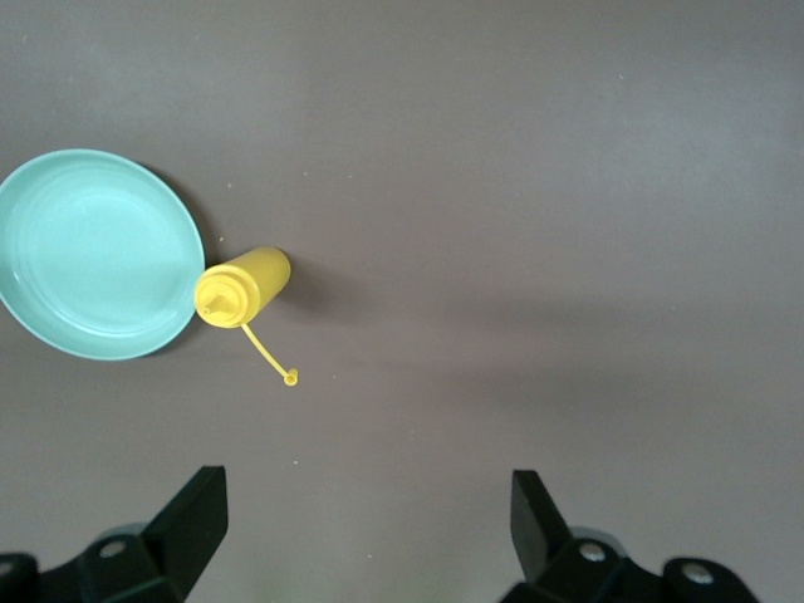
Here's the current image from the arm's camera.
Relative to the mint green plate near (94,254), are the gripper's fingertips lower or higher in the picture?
lower
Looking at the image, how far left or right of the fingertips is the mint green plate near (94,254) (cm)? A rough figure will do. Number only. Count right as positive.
-29
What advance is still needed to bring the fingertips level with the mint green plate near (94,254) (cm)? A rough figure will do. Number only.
32
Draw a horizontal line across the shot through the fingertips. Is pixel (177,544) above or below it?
below
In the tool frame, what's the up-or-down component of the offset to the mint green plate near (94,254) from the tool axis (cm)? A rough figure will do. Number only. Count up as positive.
+7
